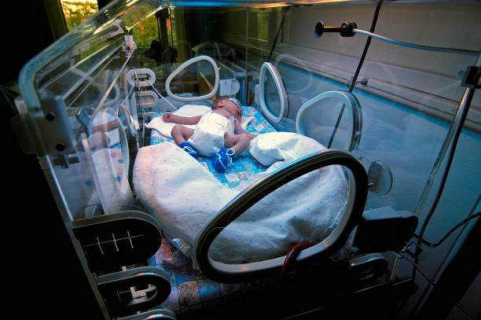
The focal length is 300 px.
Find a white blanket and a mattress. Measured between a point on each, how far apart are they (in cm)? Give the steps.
White blanket: pixel (260, 222), depth ~ 60.7 cm
Mattress: pixel (182, 266), depth ~ 58.4 cm
Difference across the image ~ 17.1 cm
Depth difference = 60.7 - 58.4 = 2.3 cm
Total distance = sqrt(difference across the image**2 + depth difference**2) = sqrt(17.1**2 + 2.3**2) = 17.3 cm
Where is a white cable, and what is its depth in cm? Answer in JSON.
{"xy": [419, 46], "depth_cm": 52.8}
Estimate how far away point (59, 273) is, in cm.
39.6
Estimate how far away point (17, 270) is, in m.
0.383
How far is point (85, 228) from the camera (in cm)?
39.7
